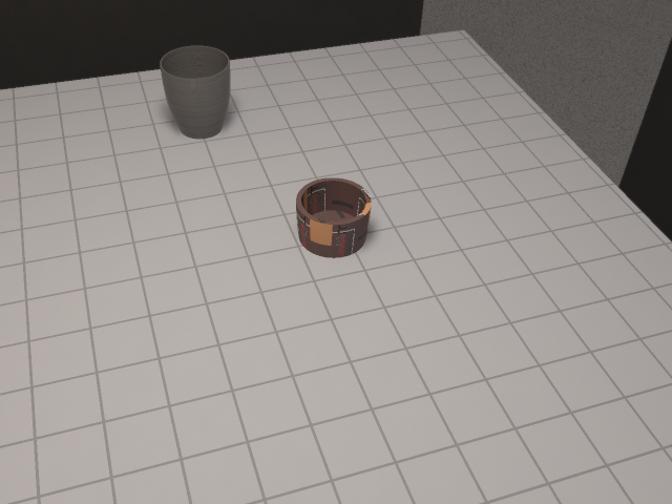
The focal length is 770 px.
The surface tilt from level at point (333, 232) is 88 deg.
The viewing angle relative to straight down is 48 deg.
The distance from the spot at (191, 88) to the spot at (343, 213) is 20.5 cm.
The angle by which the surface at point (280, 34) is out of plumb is 0 deg.
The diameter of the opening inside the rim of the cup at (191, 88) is 6.8 cm.
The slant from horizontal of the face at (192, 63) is 88 deg.
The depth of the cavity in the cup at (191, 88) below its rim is 7.7 cm.
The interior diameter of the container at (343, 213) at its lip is 5.9 cm.
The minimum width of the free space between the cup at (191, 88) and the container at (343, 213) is 16.0 cm.
